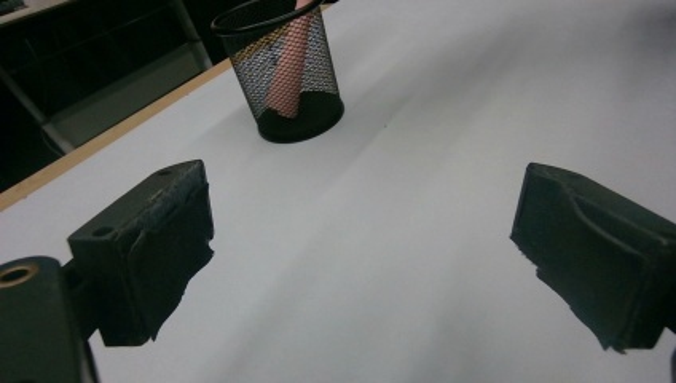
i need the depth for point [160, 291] roughly 0.077 meters
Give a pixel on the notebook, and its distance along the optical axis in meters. not found
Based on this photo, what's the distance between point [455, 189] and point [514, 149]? roughly 0.056 meters
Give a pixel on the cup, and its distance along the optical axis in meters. [289, 75], 0.268 meters
